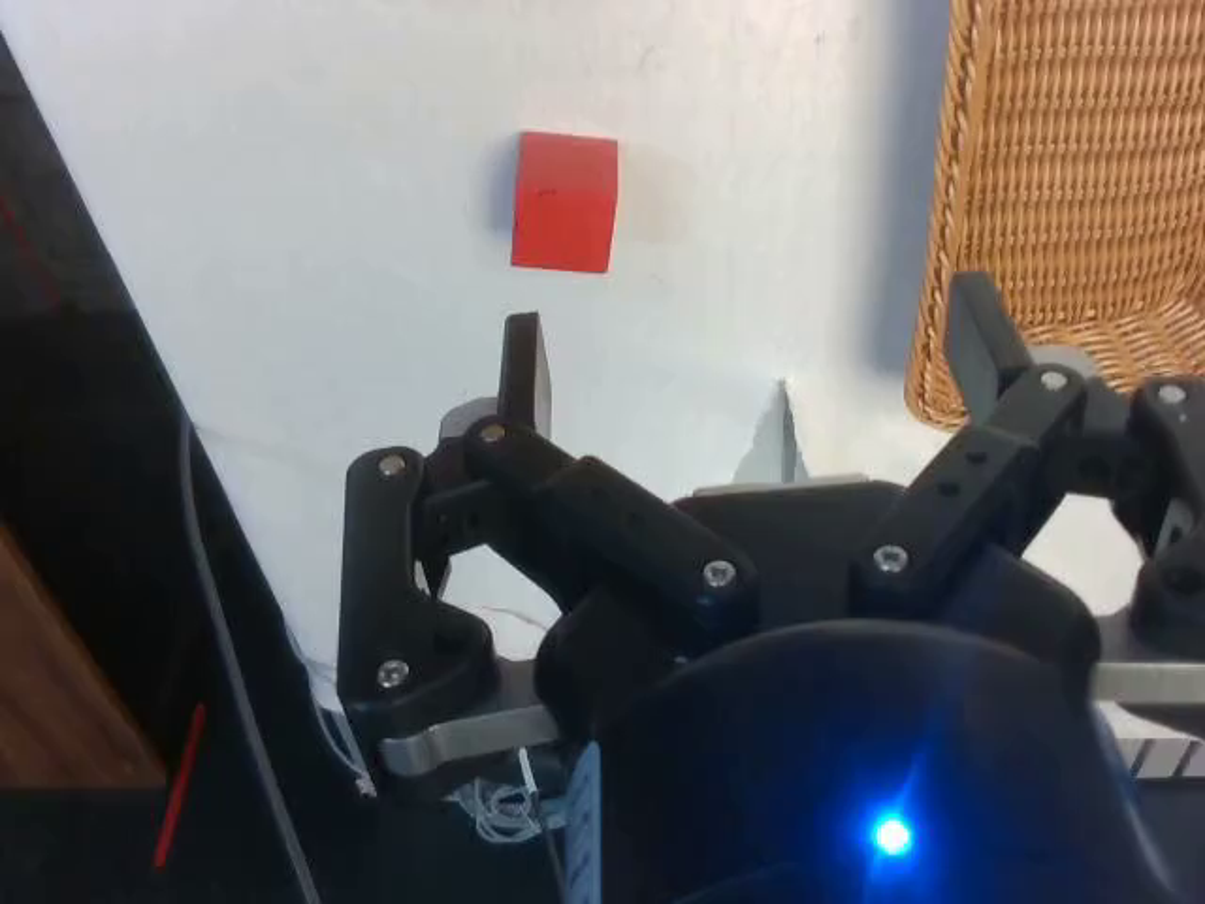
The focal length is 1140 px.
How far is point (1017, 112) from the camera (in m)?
0.559
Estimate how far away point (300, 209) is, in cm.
62.4
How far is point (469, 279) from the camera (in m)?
0.653
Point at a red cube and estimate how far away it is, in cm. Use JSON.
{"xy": [567, 183], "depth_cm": 55.6}
